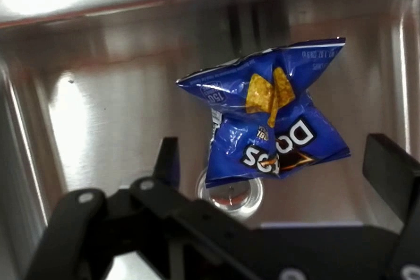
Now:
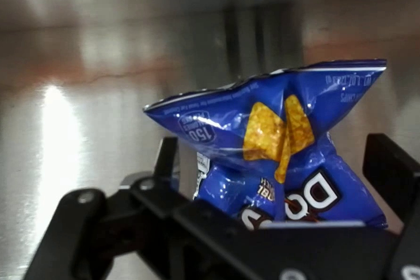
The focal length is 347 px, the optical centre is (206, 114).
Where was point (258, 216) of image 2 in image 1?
[258, 151]
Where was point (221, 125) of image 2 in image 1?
[230, 90]
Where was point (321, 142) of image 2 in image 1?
[301, 98]
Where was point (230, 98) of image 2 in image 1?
[236, 71]
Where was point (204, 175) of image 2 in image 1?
[218, 126]
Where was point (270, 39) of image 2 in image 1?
[262, 22]
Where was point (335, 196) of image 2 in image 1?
[312, 135]
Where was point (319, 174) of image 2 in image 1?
[300, 121]
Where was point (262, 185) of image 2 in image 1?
[260, 130]
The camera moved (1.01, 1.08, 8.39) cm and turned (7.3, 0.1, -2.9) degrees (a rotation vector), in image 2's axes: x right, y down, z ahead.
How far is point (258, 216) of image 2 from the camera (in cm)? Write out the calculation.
Match in image 1: (258, 151)
Lens distortion: small
Without the rotation = (258, 151) rotated by (-7.3, -0.1, 2.9) degrees = (255, 199)
Parallax in y = 199 - 216 = -17 px
Pixels from centre = 199 - 114 = 85 px
Depth = (focal length * move down - pixels from centre * move ahead) / parallax = (347 * 1.08 - 85 * 8.39) / (-17) = (374.76 - 713.15) / (-17) = -338.39 / (-17) = 19.9 cm
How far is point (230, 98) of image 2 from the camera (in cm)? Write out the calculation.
Match in image 1: (236, 71)
Lens distortion: small
Without the rotation = (236, 71) rotated by (-7.3, -0.1, 2.9) degrees = (236, 117)
Parallax in y = 117 - 98 = 19 px
Pixels from centre = 117 - 114 = 3 px
Depth = (focal length * move down - pixels from centre * move ahead) / parallax = (347 * 1.08 - 3 * 8.39) / 19 = (374.76 - 25.17) / 19 = 349.59 / 19 = 18.4 cm
